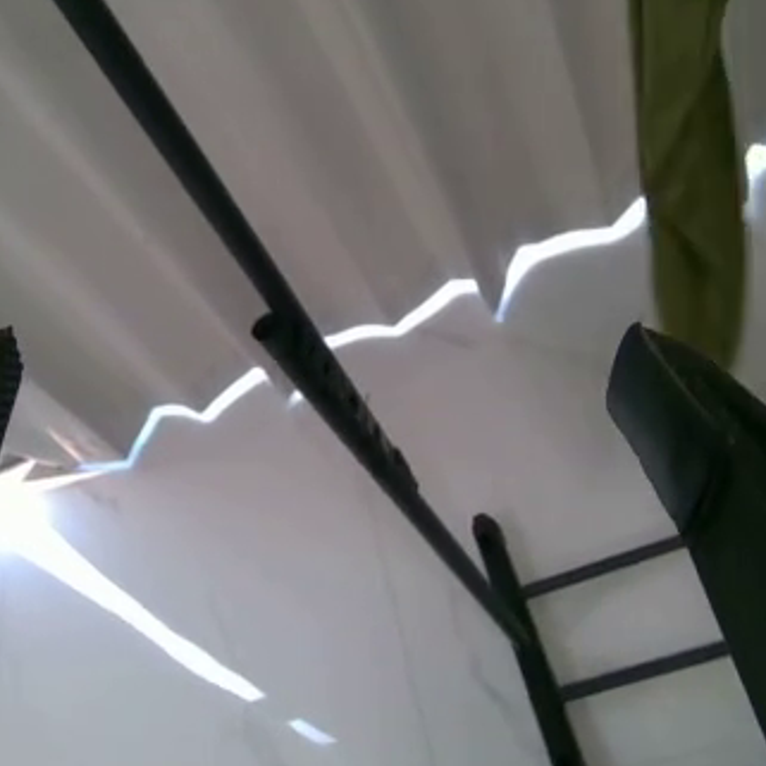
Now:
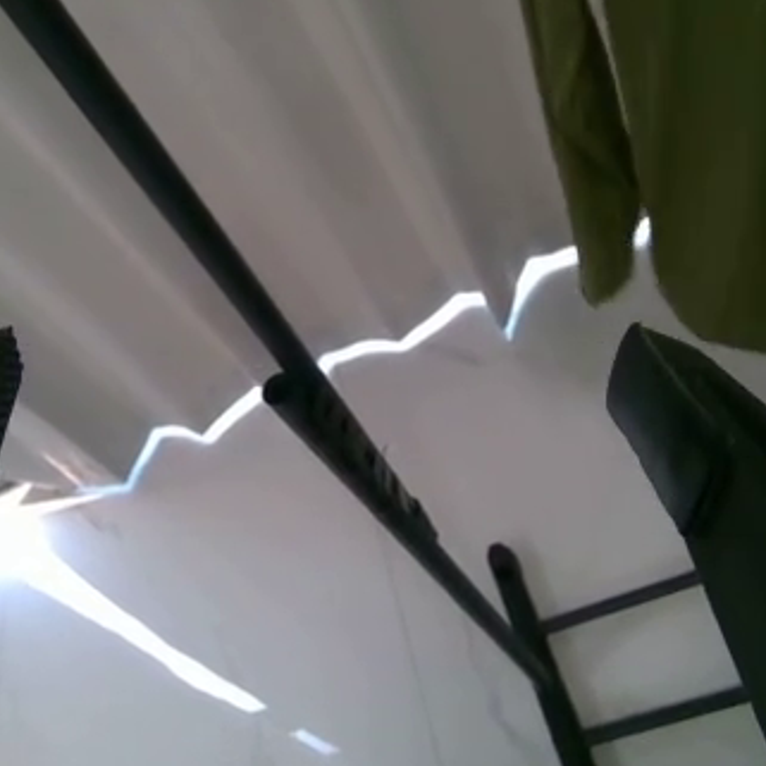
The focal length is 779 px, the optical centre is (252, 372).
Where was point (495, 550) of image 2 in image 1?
[479, 519]
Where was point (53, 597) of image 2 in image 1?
[54, 569]
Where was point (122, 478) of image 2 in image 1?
[123, 455]
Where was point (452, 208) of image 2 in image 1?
[444, 194]
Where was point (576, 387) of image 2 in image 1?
[564, 370]
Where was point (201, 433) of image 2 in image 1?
[200, 412]
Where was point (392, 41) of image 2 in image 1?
[388, 30]
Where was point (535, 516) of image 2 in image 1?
[522, 491]
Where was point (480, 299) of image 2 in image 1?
[473, 286]
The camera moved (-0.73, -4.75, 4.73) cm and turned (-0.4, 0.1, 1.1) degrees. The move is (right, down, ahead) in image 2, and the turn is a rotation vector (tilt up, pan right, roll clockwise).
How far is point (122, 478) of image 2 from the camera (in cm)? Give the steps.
Match in image 1: (123, 455)
Lens distortion: small
Without the rotation = (123, 455) rotated by (0.4, -0.1, -1.1) degrees = (123, 452)
Disparity in y = 452 - 478 = -26 px
Pixels from centre = 452 - 372 = 80 px
Depth = (focal length · move down - pixels from centre · move ahead) / disparity = (779 · (-4.75) - 80 · 4.73) / (-26) = (-3700.25 - 378.4) / (-26) = -4078.65 / (-26) = 156.9 cm
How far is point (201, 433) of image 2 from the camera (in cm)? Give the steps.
Match in image 1: (200, 412)
Lens distortion: small
Without the rotation = (200, 412) rotated by (0.4, -0.1, -1.1) degrees = (199, 408)
Disparity in y = 408 - 433 = -25 px
Pixels from centre = 408 - 372 = 36 px
Depth = (focal length · move down - pixels from centre · move ahead) / disparity = (779 · (-4.75) - 36 · 4.73) / (-25) = (-3700.25 - 170.28) / (-25) = -3870.53 / (-25) = 154.8 cm
